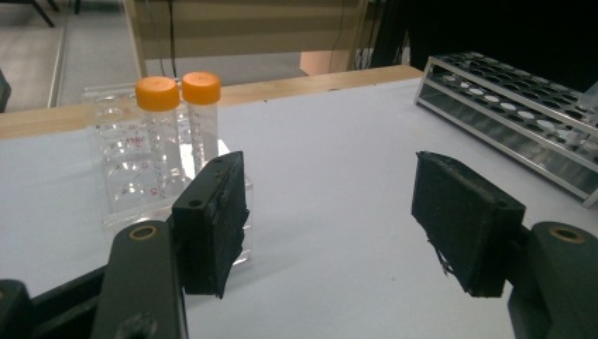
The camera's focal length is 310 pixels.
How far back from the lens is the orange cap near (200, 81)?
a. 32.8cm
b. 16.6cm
b

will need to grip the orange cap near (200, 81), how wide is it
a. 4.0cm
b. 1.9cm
b

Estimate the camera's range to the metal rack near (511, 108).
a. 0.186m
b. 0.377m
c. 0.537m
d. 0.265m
b

